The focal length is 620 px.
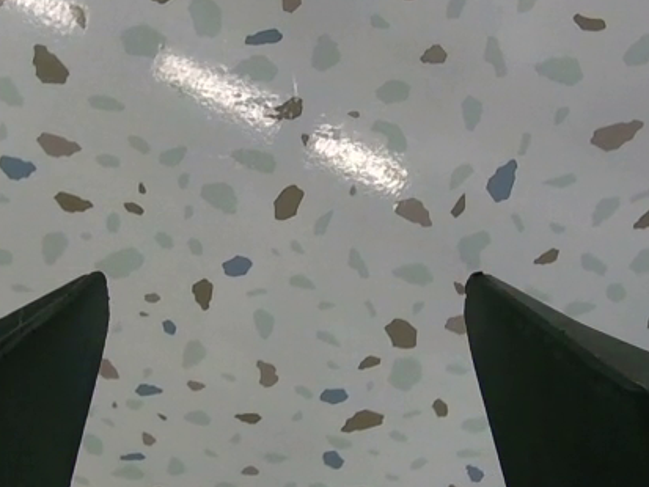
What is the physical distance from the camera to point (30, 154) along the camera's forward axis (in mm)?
293

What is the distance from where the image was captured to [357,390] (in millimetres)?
362

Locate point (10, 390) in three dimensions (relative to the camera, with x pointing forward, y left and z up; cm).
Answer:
(9.5, 4.9, -2.3)

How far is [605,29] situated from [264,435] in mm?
285

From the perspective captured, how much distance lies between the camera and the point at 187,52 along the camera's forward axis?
0.269 meters

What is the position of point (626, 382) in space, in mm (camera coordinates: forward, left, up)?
(84, -40, -18)

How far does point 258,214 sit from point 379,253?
0.212 ft

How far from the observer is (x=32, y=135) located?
28.9 cm

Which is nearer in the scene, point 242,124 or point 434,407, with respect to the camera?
point 242,124

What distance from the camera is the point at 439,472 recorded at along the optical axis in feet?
1.286

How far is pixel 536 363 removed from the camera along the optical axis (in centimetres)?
10.9

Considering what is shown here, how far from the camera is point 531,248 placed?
1.034ft

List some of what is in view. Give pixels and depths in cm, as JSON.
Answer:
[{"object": "table", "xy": [282, 281], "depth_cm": 32.7}]

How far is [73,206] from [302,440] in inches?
7.64

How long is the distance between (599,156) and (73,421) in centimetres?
25.6

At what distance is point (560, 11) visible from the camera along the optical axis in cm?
26.0

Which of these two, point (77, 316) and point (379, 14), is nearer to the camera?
point (77, 316)

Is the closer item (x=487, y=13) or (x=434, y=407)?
(x=487, y=13)
